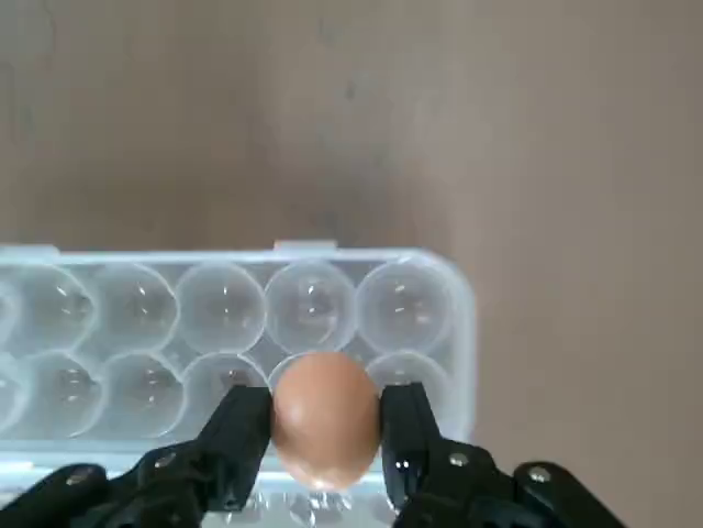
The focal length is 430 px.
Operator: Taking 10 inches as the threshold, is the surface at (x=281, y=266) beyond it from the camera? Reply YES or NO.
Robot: NO
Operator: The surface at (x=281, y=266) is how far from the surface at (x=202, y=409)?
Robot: Roughly 3.7 inches
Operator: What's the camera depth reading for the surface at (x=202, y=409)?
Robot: Roughly 9.3 inches
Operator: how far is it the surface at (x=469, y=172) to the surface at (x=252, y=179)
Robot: Roughly 4.7 inches
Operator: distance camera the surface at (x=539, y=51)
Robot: Roughly 8.6 inches
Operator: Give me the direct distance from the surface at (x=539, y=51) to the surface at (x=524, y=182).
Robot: Roughly 2.6 inches
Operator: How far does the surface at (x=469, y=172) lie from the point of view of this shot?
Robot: Roughly 9.0 inches
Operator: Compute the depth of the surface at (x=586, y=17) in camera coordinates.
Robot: Roughly 8.5 inches
